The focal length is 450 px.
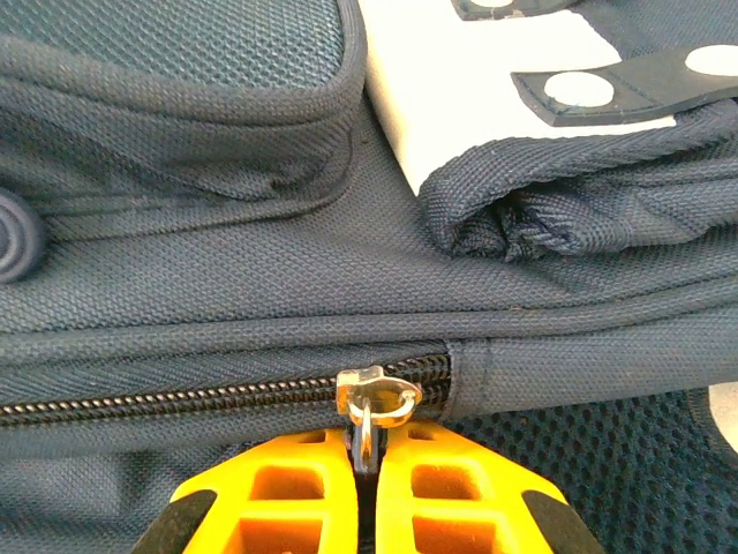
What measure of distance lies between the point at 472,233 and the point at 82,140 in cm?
6.6

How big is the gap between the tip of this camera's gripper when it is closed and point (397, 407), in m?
0.024

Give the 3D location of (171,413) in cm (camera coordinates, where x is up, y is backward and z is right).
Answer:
(-2.3, -7.3, -3.3)

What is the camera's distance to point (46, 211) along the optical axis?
0.234ft

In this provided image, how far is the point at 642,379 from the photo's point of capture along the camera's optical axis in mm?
85

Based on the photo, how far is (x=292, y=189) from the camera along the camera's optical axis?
0.084m

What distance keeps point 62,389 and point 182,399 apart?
0.018 metres

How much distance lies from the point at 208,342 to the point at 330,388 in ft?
0.071

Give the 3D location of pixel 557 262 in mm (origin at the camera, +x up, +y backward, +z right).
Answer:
(3, -85, 35)

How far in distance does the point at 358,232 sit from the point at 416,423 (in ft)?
0.126

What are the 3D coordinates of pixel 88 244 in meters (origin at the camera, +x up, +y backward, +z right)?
(0.005, -0.074, -0.047)

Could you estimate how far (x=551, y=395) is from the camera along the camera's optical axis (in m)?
0.083

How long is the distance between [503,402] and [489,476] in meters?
0.018

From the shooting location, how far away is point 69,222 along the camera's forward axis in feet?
0.238

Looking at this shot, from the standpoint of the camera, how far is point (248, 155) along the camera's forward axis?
74mm

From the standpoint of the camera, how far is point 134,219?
7.5 cm

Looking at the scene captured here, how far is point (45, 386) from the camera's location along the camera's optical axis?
0.227 ft

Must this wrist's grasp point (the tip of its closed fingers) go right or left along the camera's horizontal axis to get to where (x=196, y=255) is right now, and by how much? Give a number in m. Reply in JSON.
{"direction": "left", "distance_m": 0.030}

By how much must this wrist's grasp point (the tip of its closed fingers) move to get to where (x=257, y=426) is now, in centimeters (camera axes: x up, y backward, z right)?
(1.0, 1.6, -2.1)

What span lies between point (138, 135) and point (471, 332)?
0.202ft

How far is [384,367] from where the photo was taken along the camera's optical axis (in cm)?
7.8
